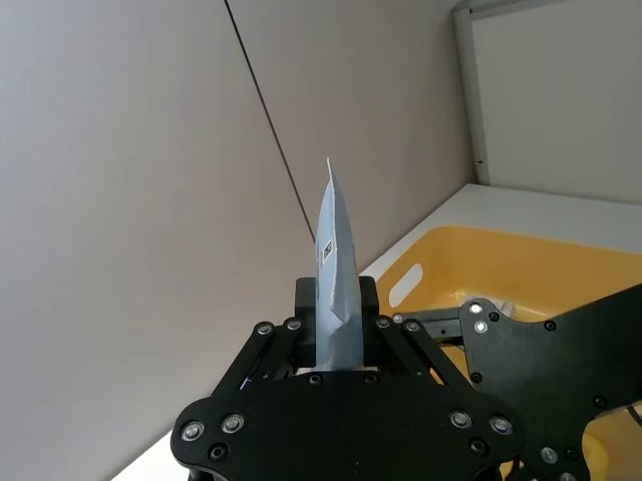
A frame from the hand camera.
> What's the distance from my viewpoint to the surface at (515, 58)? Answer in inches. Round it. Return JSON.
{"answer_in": 26}
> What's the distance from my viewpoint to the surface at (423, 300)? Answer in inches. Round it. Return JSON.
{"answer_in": 22}
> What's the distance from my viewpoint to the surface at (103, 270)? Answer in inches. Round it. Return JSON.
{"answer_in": 17}
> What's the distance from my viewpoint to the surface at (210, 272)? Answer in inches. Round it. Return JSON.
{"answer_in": 21}
